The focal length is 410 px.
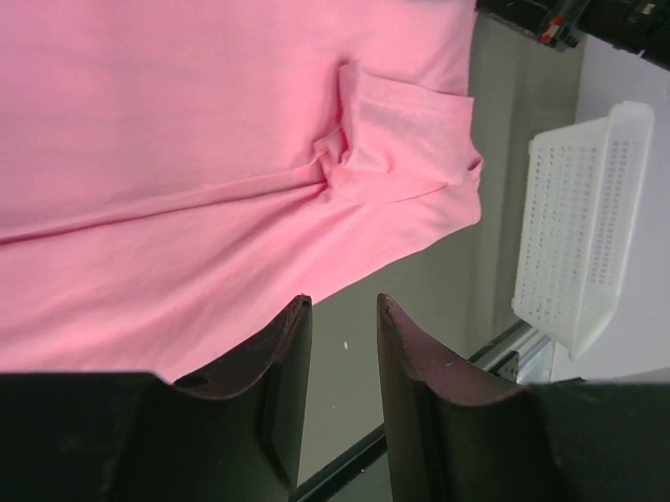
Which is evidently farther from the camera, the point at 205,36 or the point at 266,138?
the point at 266,138

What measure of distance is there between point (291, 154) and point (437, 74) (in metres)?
0.190

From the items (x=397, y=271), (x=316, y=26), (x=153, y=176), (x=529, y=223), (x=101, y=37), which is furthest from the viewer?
(x=529, y=223)

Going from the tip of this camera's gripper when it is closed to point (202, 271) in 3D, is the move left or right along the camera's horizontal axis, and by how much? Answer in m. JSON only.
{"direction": "left", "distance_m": 0.086}

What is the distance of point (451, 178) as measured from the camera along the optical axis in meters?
0.417

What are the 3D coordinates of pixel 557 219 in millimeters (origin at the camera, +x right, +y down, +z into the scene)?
(296, -44, 554)

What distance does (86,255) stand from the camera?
206 mm

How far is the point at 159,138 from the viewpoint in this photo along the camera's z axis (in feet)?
0.723

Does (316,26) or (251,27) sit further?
(316,26)

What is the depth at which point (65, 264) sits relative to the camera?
0.654 ft

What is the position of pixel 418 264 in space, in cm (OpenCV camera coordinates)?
(8.2, 1.3, 43.3)

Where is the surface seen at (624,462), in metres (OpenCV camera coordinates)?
(0.021, 0.015, 0.030)

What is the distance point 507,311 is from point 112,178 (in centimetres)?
59.1

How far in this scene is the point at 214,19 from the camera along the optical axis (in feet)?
0.751

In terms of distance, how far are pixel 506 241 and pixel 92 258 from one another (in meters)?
0.525

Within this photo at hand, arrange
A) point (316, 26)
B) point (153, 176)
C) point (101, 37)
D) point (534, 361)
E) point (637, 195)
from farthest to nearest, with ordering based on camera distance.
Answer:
point (534, 361)
point (637, 195)
point (316, 26)
point (153, 176)
point (101, 37)

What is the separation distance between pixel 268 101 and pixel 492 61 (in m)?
0.317

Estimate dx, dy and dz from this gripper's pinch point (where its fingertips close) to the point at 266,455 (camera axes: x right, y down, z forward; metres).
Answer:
(-0.013, 0.014, -0.084)

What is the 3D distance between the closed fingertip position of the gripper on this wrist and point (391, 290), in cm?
26.4

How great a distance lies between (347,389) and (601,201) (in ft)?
1.922

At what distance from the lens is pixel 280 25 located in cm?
25.9

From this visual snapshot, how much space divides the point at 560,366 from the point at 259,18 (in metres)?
0.882

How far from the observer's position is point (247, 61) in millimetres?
248

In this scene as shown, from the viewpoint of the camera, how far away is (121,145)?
0.208 m

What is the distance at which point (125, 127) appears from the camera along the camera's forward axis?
20.8 centimetres

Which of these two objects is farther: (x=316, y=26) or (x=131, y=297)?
(x=316, y=26)

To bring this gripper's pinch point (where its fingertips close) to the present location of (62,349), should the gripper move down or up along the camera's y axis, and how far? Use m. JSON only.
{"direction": "down", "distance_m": 0.031}
